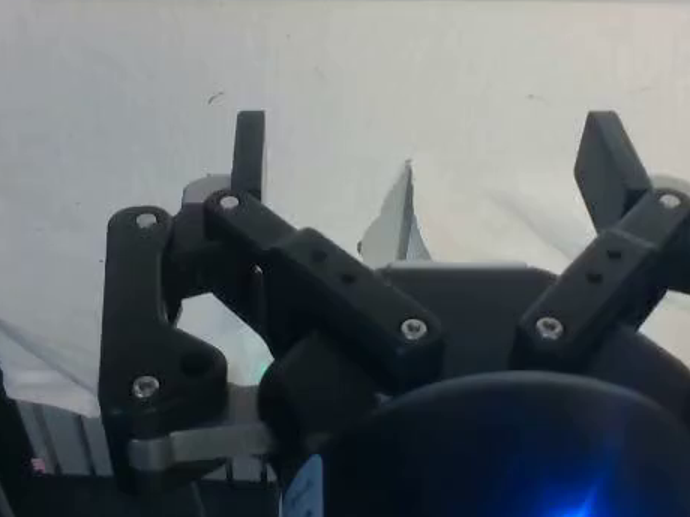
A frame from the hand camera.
How far does pixel (158, 150) lie from the point of view of this shot? Answer in millimetres.
Answer: 707
Give me the range from the camera to pixel (480, 218). Answer in millimetres.
Answer: 753
So is pixel (38, 27) further from the camera than 1300 millimetres, would you say?
Answer: nope
Tell me how far into the scene pixel (56, 57) sits, measured from the camera. Answer in millimetres.
Answer: 641
Can you estimate how far pixel (339, 188) is from pixel (374, 216)? Answer in millimetres.
Answer: 44
How far does the camera sit from pixel (339, 188)? Answer in millimetres.
Answer: 735
Estimate the camera's range to pixel (566, 502). Answer in millimetres.
Answer: 105
